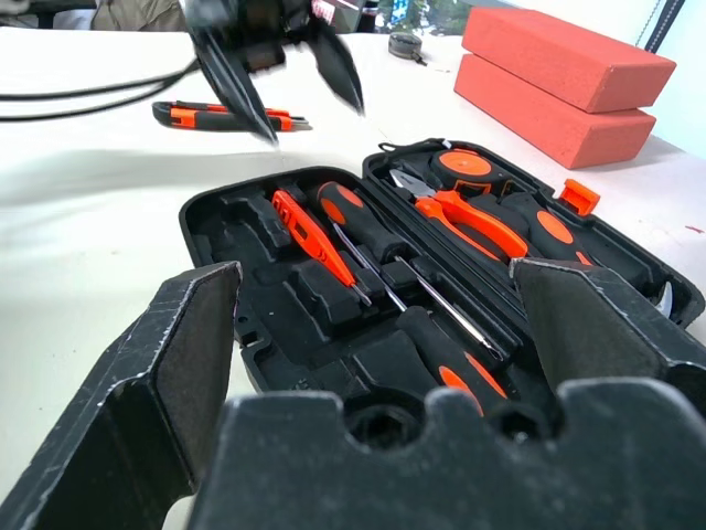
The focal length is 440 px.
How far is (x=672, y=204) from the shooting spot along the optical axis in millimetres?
430

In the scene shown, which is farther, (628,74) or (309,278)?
(628,74)

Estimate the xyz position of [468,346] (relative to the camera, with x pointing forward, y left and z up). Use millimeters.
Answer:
(237, -66, -45)

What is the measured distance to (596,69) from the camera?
1.446ft

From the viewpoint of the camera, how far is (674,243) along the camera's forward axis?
366 millimetres

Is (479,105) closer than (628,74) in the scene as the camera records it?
No

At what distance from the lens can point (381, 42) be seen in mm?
792

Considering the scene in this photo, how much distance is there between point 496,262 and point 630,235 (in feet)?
0.577

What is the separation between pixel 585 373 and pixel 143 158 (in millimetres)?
381

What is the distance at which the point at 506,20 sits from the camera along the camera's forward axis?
19.94 inches

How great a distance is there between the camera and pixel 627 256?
0.304m

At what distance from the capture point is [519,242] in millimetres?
284

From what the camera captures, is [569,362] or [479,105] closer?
[569,362]

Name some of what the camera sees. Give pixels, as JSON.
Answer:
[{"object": "orange-black utility knife", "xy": [225, 116]}]

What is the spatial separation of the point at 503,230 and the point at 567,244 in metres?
0.044

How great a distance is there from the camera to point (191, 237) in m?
0.264

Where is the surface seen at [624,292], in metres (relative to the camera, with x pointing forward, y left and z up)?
(0.069, -0.044, -0.005)

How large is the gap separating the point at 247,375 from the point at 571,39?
0.501 metres
